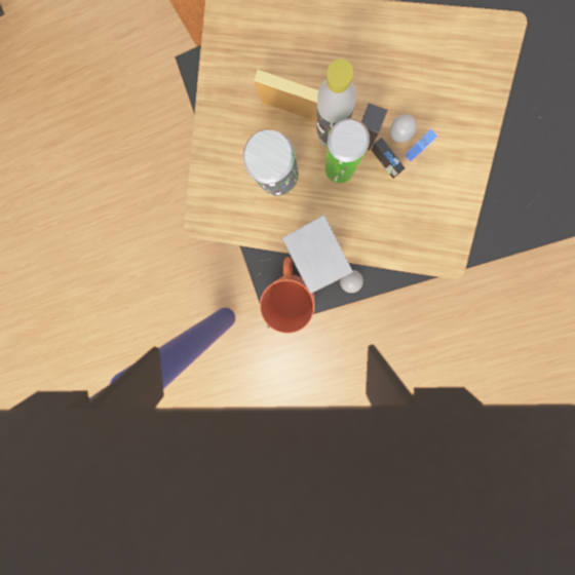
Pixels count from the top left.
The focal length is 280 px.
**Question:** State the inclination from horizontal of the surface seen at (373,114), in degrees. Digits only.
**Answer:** 0

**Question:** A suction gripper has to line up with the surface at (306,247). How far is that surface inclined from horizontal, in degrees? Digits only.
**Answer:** 0

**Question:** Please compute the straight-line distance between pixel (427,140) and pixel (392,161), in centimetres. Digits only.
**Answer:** 5.5

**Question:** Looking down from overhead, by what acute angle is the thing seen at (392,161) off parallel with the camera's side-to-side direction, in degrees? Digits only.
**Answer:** 51

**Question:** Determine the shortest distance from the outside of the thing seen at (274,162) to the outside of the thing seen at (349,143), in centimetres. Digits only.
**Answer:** 4.6

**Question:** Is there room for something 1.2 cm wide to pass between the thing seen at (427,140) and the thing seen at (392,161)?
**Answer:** Yes

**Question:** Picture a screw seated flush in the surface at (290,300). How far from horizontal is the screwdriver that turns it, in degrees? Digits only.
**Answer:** 90

